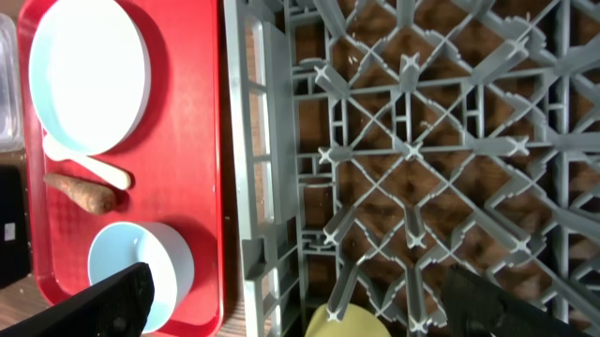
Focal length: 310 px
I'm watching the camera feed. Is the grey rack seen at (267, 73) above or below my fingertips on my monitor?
Above.
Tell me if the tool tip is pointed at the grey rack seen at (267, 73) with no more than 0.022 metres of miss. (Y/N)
N.
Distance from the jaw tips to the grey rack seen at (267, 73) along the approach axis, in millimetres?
~169 millimetres.
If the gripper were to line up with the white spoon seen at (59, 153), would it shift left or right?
Left.
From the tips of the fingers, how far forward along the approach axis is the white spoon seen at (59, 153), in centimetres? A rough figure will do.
~29 centimetres.
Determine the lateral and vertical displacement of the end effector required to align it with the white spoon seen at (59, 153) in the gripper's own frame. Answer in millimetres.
308 millimetres left and 74 millimetres down.
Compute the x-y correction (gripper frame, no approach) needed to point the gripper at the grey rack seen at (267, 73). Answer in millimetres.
24 millimetres left and 40 millimetres up.
